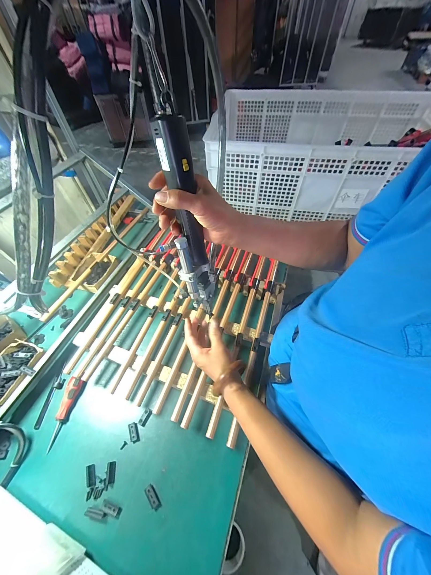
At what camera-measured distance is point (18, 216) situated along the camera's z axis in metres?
0.180

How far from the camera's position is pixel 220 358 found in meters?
0.369

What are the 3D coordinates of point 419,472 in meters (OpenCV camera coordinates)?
(0.145, 0.131, 0.149)

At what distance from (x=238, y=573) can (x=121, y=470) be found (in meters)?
0.931

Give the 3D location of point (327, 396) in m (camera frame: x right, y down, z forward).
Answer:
(0.128, 0.125, 0.239)

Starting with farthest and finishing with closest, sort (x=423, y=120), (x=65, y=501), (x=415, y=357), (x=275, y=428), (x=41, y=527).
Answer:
(x=423, y=120), (x=65, y=501), (x=41, y=527), (x=275, y=428), (x=415, y=357)

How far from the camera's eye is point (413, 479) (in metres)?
0.151

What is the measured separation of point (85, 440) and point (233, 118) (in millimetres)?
1527

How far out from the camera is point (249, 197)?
90.9 cm

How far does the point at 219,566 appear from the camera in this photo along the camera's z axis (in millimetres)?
366

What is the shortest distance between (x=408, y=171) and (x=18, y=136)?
14.16 inches

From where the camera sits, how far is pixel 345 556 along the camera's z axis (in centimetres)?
21.4

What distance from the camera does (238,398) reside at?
0.341 metres

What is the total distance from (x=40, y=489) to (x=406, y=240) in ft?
2.459

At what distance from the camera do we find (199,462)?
44.3 cm

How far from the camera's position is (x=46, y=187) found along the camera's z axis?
17.7 cm

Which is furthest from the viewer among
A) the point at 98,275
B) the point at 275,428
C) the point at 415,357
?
the point at 98,275

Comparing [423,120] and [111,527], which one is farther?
[423,120]

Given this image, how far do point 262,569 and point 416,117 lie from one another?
2.202m

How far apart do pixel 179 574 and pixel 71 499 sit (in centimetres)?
23.9

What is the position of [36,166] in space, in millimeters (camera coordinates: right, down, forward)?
(-141, -95, 165)

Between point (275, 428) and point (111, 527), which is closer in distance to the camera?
point (275, 428)

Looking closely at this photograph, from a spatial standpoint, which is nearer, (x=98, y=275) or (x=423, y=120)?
(x=98, y=275)
